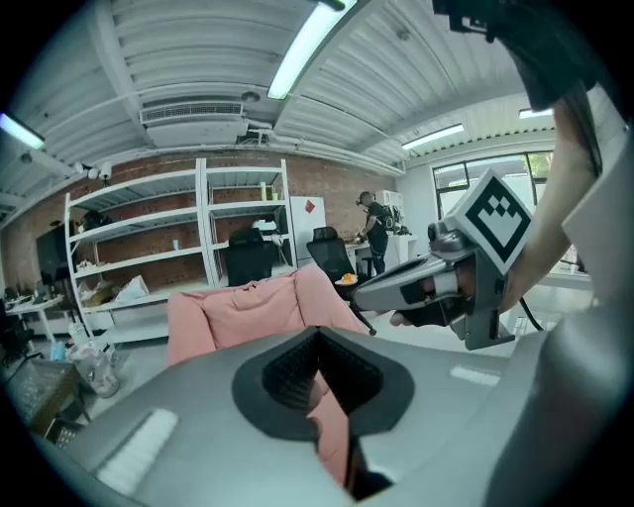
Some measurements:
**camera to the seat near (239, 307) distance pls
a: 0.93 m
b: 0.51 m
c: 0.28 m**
b

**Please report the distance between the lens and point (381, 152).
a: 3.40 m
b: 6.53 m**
a

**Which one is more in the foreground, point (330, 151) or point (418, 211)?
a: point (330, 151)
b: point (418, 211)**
a

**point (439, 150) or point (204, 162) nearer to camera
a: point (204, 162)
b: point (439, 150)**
a

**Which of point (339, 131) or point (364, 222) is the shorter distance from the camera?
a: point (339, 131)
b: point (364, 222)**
a

